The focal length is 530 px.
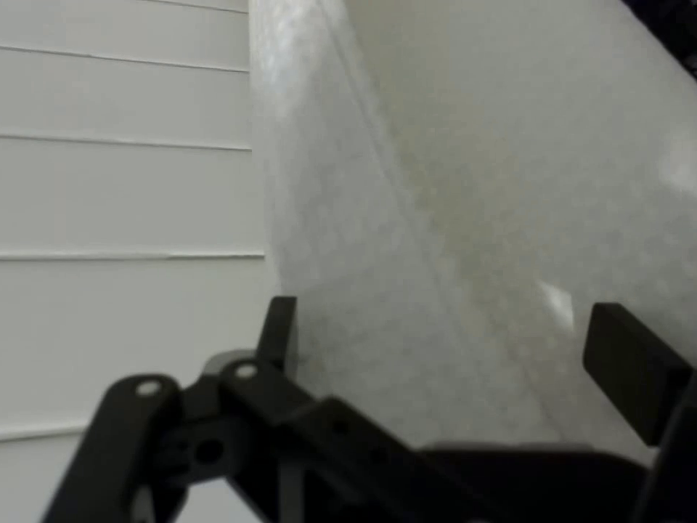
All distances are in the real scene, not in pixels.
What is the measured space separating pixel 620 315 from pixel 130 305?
0.598ft

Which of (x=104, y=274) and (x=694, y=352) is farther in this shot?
(x=104, y=274)

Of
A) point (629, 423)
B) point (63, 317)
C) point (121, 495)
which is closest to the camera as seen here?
point (121, 495)

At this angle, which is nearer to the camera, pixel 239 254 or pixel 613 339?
pixel 613 339

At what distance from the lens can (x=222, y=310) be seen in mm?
230

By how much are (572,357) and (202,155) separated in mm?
209

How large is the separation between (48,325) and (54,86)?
0.522ft

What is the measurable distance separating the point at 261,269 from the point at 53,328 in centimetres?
8.7

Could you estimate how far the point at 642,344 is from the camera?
0.434ft

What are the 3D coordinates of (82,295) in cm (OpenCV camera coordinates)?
(-11.1, 1.4, 22.1)

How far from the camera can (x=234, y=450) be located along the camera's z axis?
113 mm

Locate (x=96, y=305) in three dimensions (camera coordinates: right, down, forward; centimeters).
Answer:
(-10.4, 1.8, 21.9)

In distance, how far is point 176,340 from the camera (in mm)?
217

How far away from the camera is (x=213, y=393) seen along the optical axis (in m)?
0.112

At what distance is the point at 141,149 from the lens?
280mm

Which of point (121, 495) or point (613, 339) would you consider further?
point (613, 339)

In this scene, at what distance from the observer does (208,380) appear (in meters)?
0.117

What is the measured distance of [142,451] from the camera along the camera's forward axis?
89 millimetres

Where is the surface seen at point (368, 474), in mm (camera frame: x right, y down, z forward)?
(3, 32, 79)

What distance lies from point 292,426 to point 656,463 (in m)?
0.057

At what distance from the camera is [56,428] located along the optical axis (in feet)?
0.616

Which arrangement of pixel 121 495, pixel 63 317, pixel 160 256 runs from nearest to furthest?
pixel 121 495
pixel 63 317
pixel 160 256

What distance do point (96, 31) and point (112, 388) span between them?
1.028 ft
